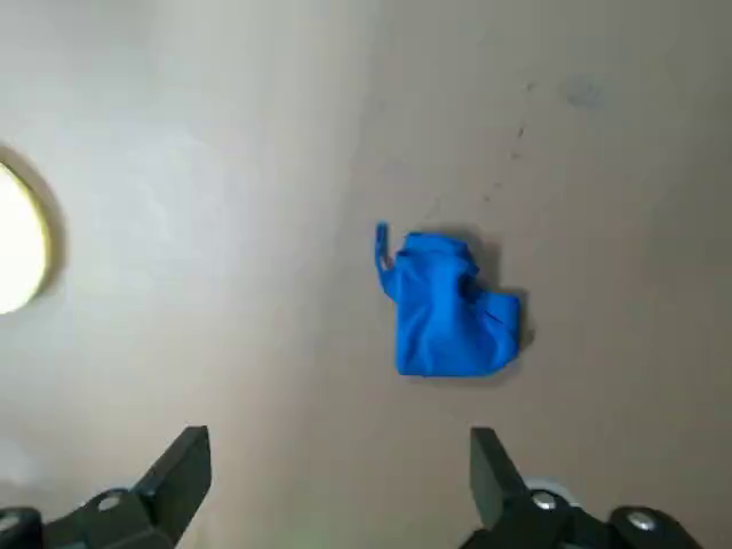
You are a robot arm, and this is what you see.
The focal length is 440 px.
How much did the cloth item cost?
Can't tell from the photo.
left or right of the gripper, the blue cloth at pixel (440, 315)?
right
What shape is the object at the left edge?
Round, partly out of view.
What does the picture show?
A crumpled blue fabric item lies on a plain greyish surface, with a pale round object at the left edge and two dark gripper fingers at the bottom.
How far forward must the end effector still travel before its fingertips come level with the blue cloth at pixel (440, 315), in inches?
9.6
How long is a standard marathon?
About 42.2 kilometres.
